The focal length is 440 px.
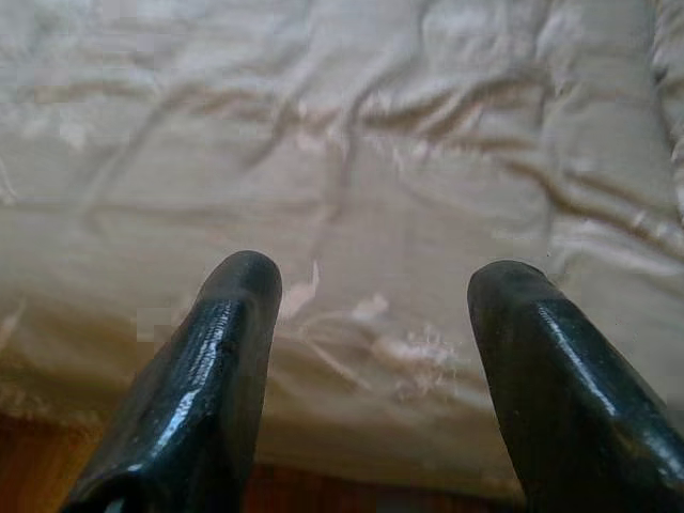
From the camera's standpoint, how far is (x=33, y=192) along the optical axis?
1.277ft

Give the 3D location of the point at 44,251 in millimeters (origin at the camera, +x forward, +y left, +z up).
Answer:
(361, 250, 2)

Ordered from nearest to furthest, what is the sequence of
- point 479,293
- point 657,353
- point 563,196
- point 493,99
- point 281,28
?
point 479,293 < point 657,353 < point 563,196 < point 493,99 < point 281,28

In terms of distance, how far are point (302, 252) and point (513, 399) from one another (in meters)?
0.284

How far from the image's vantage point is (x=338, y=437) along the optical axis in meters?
0.331

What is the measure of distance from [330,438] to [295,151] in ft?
0.847

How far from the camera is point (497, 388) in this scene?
0.293 feet

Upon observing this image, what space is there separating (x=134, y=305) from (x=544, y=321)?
0.336 meters

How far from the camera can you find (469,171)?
40.1 cm

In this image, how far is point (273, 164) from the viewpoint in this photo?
0.405 m

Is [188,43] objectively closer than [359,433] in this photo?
No

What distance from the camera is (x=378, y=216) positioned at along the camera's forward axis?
374mm

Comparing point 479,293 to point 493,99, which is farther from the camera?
point 493,99

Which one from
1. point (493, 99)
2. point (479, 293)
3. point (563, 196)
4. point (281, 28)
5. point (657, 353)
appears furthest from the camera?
point (281, 28)

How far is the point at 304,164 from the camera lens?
404 millimetres

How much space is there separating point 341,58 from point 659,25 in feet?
1.255

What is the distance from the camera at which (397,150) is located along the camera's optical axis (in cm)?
41.4

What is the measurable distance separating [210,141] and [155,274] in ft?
0.477

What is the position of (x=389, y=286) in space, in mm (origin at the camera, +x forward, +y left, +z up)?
(339, -38, -26)

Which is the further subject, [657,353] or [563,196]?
[563,196]

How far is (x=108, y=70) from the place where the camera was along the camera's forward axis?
46.9 cm

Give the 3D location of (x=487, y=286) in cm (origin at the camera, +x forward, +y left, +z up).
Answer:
(9.3, -3.2, -0.7)

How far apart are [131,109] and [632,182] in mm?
493
